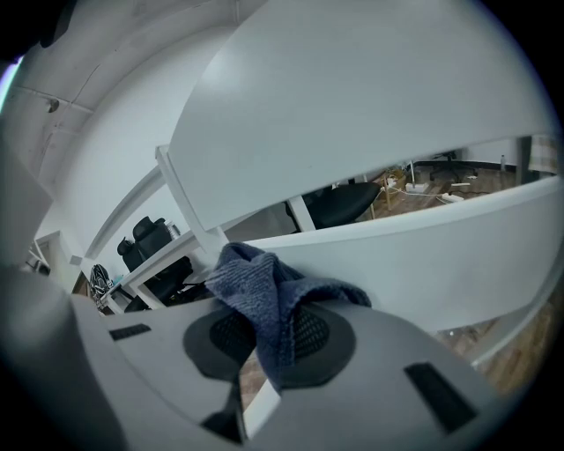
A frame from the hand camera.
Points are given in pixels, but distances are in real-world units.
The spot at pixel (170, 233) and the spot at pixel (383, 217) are 2.2 m apart.
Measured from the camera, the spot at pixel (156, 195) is 1.2 m away.
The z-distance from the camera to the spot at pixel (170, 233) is 1.3 m.
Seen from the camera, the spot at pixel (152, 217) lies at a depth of 1.2 m.
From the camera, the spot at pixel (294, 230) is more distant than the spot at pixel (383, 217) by 0.5 m.
